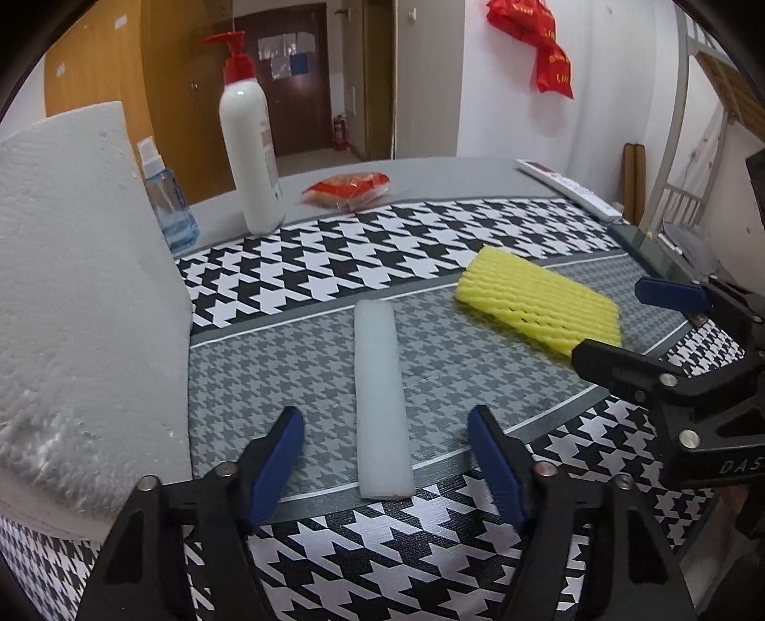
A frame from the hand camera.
**Question:** What width must the gripper clear to close on the translucent white foam tube (cm)? A rough figure will do.
**Answer:** Approx. 2 cm

**Question:** Of the translucent white foam tube and the yellow sponge, which has the smaller depth?
**Answer:** The translucent white foam tube

**Question:** Using depth, how far is the translucent white foam tube seen at [383, 458] from the yellow sponge seen at [556, 311] (cm)? A rough figure will do.
**Answer:** Approx. 13 cm

